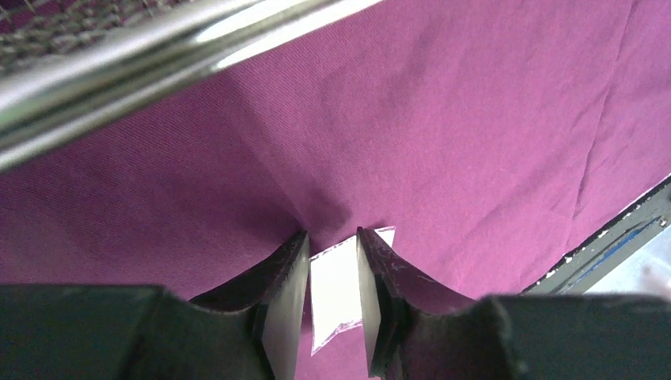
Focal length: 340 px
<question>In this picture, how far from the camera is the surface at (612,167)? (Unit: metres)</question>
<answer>Roughly 0.265 m</answer>
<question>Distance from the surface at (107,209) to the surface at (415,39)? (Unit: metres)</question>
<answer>Roughly 0.117 m</answer>
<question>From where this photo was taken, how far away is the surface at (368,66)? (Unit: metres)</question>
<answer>Roughly 0.119 m</answer>
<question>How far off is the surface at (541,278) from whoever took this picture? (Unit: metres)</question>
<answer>Roughly 0.335 m</answer>
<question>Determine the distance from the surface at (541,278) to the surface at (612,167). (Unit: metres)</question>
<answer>Roughly 0.127 m</answer>
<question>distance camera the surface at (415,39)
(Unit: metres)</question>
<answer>Roughly 0.122 m</answer>
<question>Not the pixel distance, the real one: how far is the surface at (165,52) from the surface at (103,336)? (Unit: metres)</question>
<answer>Roughly 0.074 m</answer>
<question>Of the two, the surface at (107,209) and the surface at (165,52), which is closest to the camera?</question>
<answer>The surface at (165,52)</answer>
